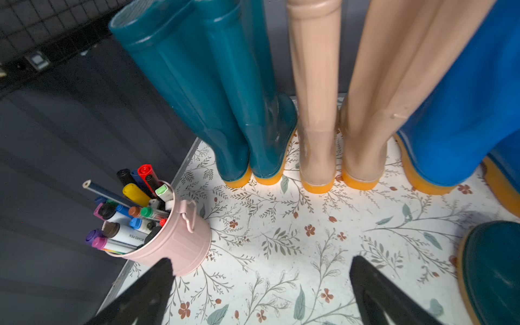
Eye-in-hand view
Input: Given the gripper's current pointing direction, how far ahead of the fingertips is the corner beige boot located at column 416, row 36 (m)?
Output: 0.103 m.
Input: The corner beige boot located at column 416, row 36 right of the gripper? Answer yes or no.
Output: Yes.
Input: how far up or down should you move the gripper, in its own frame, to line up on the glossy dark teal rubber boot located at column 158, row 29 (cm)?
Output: 11.1 cm up.
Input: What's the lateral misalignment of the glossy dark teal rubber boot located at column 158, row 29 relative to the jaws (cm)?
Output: 8.2 cm to the left.
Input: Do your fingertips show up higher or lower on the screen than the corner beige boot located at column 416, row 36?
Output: Lower.
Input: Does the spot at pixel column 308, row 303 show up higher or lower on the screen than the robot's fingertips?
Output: Lower.
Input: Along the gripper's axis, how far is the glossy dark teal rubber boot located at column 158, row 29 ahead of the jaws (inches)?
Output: 4.5 in.
